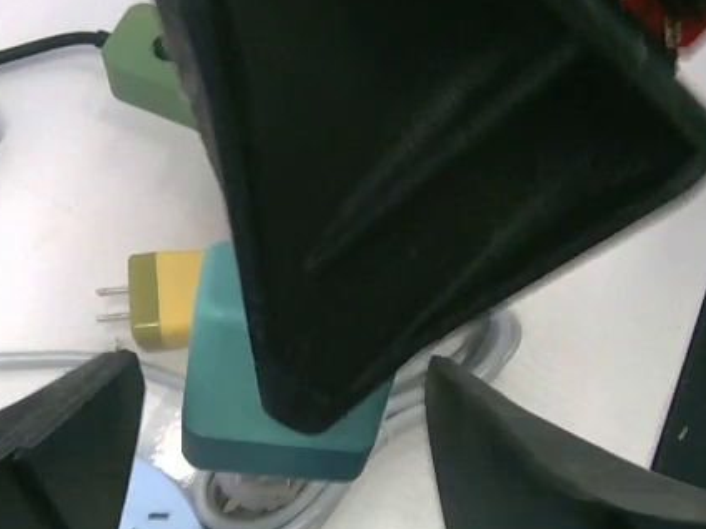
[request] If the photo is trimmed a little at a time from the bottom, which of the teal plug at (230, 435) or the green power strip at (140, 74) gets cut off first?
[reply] The teal plug
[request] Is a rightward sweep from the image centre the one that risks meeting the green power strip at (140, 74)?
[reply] No
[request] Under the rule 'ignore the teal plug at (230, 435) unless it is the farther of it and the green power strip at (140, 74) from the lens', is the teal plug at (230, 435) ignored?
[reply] Yes
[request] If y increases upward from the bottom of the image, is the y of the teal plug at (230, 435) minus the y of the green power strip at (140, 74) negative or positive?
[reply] Negative
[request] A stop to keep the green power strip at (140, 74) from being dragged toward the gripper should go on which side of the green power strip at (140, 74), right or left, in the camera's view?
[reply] Right
